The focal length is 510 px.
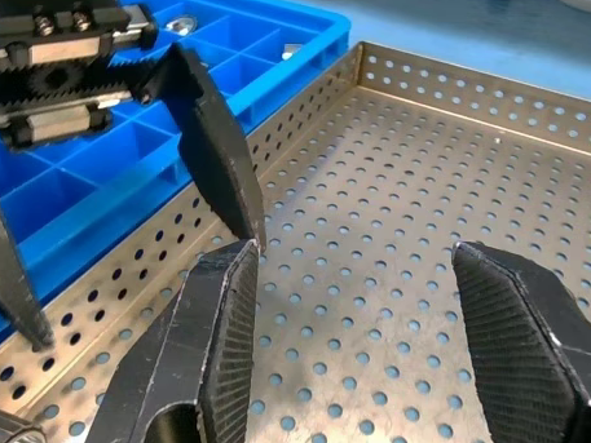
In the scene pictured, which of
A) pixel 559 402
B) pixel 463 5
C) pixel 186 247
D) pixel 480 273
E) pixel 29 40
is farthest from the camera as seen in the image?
pixel 463 5

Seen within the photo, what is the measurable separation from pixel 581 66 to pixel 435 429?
16.56 inches

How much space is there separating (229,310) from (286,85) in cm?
29.1

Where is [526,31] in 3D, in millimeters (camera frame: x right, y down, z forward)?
(251, -207, 551)

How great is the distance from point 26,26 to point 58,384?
160 millimetres

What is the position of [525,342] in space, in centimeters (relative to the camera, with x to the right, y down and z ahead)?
(3.3, 1.7, 7.3)

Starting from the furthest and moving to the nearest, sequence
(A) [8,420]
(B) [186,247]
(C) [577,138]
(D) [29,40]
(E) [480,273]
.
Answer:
(C) [577,138] → (B) [186,247] → (A) [8,420] → (D) [29,40] → (E) [480,273]

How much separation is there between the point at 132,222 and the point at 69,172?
0.064 meters

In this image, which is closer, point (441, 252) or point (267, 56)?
point (441, 252)

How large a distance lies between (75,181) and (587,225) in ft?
1.023

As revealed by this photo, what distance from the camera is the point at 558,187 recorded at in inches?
13.97

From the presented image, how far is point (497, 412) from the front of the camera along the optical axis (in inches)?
3.28

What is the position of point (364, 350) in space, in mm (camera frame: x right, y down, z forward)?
(33, 63, 250)

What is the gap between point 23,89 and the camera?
0.497 feet

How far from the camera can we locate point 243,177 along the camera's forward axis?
188mm

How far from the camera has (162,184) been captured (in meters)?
0.262

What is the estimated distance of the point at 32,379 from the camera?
0.218 metres

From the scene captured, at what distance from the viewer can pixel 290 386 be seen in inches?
9.18

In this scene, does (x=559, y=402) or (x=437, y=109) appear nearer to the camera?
(x=559, y=402)

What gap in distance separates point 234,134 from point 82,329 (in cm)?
11.9

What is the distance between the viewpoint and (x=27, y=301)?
146 mm

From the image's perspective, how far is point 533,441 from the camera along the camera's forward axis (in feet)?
0.231

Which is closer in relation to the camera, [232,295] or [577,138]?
[232,295]
